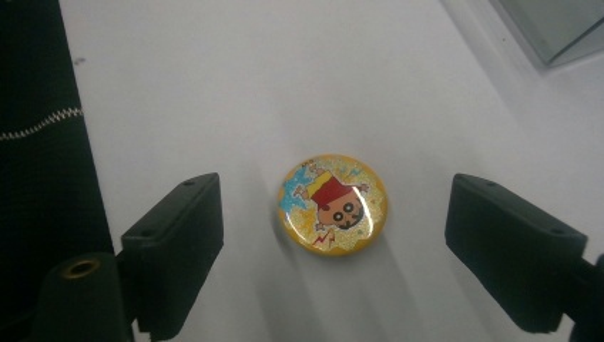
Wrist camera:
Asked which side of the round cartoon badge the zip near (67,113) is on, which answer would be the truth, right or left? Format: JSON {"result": "left"}
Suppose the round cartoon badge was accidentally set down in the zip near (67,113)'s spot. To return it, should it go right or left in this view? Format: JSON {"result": "right"}
